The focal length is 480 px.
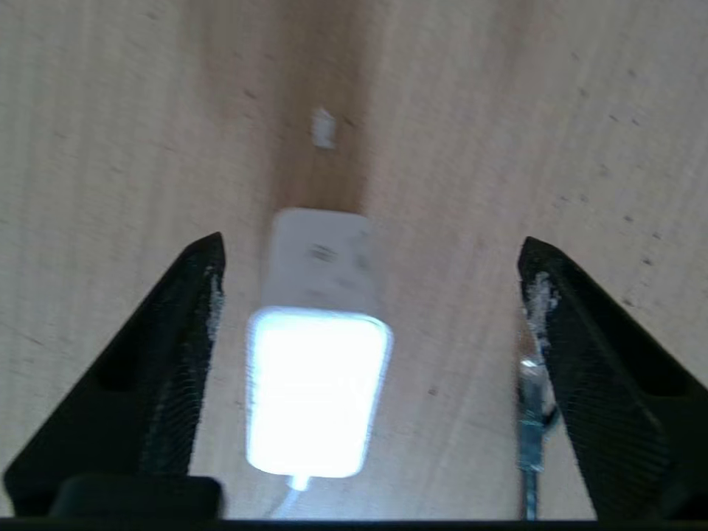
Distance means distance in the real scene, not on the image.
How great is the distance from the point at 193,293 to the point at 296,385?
0.090 ft

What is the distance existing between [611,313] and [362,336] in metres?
0.047

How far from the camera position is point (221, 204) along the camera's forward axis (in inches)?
5.80

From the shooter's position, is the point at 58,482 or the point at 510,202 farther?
the point at 510,202

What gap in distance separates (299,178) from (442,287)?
59mm

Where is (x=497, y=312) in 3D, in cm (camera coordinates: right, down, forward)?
(4.9, 1.6, 16.7)

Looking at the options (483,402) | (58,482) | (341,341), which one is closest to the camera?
(58,482)

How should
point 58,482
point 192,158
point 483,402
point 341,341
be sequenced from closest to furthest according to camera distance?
point 58,482 < point 341,341 < point 192,158 < point 483,402

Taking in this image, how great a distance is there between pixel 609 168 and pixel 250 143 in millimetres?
112

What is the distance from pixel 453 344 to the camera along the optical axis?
169 mm

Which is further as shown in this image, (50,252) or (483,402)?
(483,402)

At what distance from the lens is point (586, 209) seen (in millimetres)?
158

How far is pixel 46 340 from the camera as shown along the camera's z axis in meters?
0.152

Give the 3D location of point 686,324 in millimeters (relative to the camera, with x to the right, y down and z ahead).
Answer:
(115, 20, 171)

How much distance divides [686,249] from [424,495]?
12.8 centimetres

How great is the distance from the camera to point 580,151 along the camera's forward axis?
153 millimetres

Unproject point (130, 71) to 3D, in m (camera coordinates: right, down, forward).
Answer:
(-0.063, -0.055, 0.134)

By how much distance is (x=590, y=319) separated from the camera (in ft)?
0.300

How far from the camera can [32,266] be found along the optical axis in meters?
0.145

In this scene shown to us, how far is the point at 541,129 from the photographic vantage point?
15.1 cm

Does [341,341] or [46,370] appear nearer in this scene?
[341,341]

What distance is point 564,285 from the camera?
0.100m
